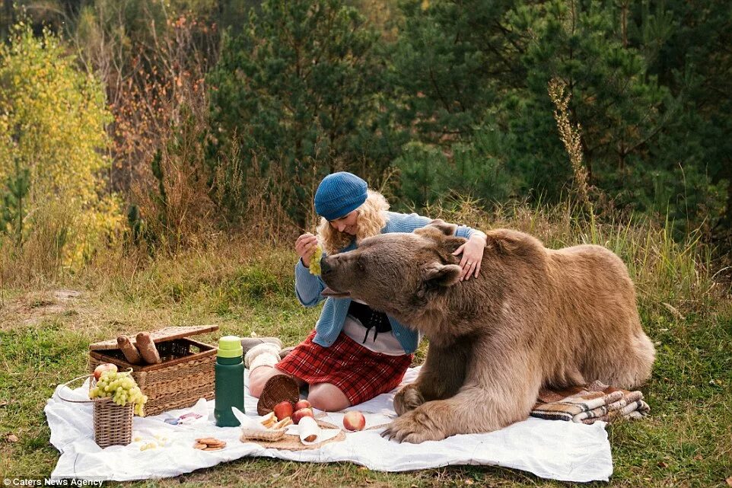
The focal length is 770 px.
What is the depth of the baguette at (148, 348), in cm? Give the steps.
Opposite edges: (140, 332), (153, 364)
Real span ~ 18.8 cm
Span in pixels = sqrt((153 - 140)**2 + (364 - 332)**2) = 35 px
Distance from the camera = focal length * real span / span in pixels = 770 * 18.8 / 35 = 413.6 cm
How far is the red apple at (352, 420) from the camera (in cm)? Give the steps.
Opposite edges: (342, 421), (366, 421)
Real span ~ 12.1 cm
Span in pixels = 366 - 342 = 24 px
Distance from the camera = focal length * real span / span in pixels = 770 * 12.1 / 24 = 388.2 cm
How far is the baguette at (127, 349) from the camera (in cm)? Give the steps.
Opposite edges: (120, 335), (137, 364)
Real span ~ 18.0 cm
Span in pixels = sqrt((137 - 120)**2 + (364 - 335)**2) = 34 px
Distance from the camera = focal length * real span / span in pixels = 770 * 18.0 / 34 = 407.6 cm
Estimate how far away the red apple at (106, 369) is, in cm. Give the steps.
Opposite edges: (93, 376), (116, 365)
Real span ~ 12.6 cm
Span in pixels = sqrt((116 - 93)**2 + (376 - 365)**2) = 25 px
Distance from the camera = focal length * real span / span in pixels = 770 * 12.6 / 25 = 388.1 cm
